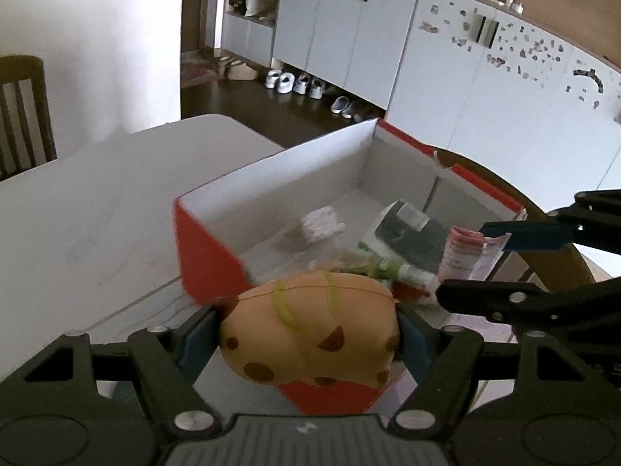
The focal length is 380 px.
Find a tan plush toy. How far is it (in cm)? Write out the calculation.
Position in the image: (312, 340)
Opposite edges: (219, 333), (398, 330)
Size in the image = sqrt((398 - 219)**2 + (333 - 330)**2) = 179 px
Real size ~ 6.5 cm
Distance = focal length * real size / size in the image = 380 * 6.5 / 179 = 13.8 cm
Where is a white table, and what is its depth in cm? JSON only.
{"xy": [32, 237], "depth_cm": 35.8}
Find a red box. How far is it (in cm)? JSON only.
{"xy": [209, 252], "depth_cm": 27.4}
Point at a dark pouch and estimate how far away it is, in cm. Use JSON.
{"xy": [410, 231], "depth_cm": 38.6}
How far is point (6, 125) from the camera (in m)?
0.811
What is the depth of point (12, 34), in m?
0.714
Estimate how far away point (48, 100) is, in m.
0.923
